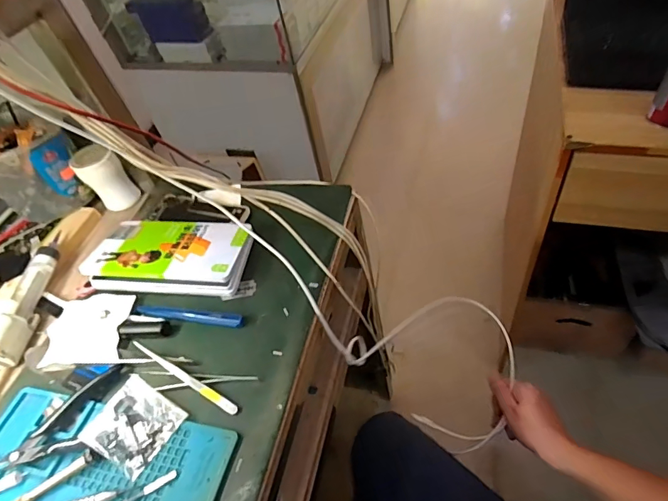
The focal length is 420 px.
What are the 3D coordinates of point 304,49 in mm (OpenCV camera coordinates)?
(-73, -546, 1143)

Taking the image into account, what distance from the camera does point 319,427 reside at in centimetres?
55.7

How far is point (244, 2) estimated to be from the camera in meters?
1.106

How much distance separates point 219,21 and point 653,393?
162.3 cm

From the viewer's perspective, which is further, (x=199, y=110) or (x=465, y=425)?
(x=199, y=110)

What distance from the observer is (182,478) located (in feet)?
1.292

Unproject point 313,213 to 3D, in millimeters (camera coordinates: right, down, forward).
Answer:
(-22, -48, 531)

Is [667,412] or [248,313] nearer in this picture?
[248,313]

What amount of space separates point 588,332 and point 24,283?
3.738 feet

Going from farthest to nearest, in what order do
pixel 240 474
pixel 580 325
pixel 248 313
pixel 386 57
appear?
pixel 386 57 > pixel 580 325 > pixel 248 313 > pixel 240 474

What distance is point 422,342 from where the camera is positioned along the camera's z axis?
123.1 cm

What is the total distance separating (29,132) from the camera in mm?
557

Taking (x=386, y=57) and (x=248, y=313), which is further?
(x=386, y=57)

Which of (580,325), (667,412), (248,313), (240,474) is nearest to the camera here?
(240,474)

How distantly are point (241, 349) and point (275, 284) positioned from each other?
0.275 ft

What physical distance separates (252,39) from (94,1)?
40.2 centimetres

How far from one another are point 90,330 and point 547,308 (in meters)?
0.956

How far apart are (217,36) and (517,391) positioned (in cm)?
112.8

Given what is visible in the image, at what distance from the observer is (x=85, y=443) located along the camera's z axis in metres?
0.417

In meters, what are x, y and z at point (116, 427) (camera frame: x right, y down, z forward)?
(-0.198, 0.163, 0.421)

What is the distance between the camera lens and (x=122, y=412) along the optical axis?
42.8cm

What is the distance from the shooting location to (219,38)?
1164 millimetres

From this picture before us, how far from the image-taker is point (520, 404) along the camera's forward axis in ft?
1.746
